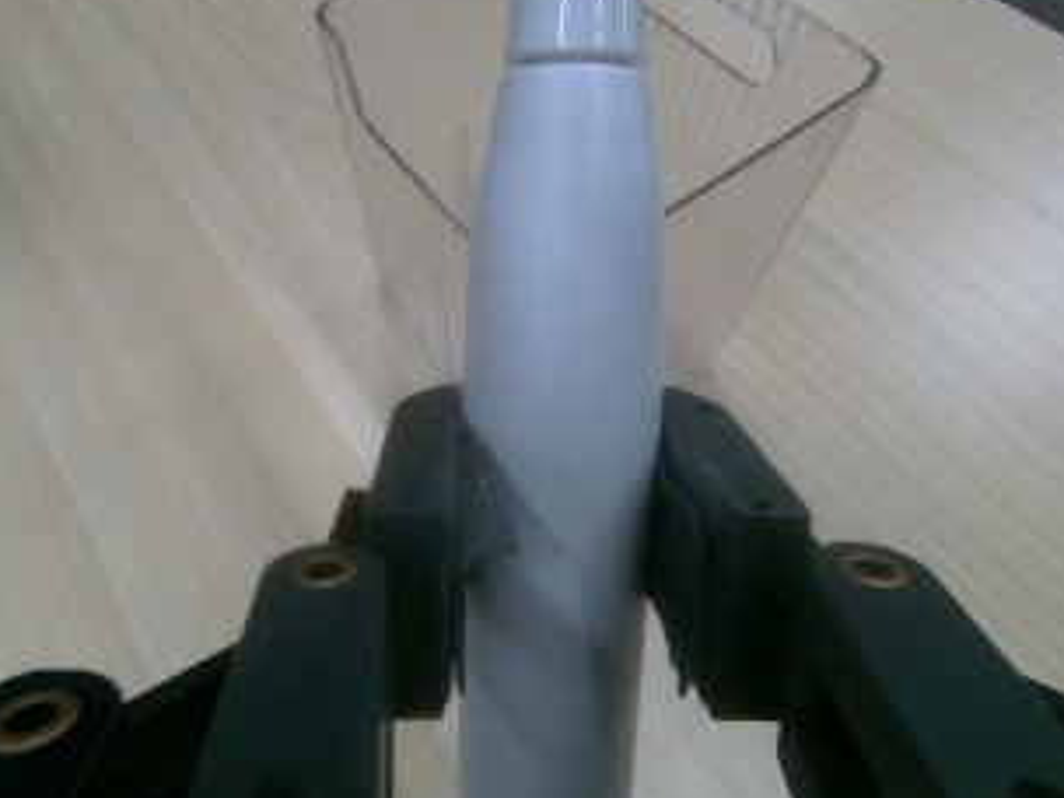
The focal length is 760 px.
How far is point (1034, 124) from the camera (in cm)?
34.4
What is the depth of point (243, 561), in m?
0.226
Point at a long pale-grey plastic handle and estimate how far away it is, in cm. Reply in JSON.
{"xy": [558, 327], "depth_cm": 8.3}
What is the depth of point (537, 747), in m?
0.093
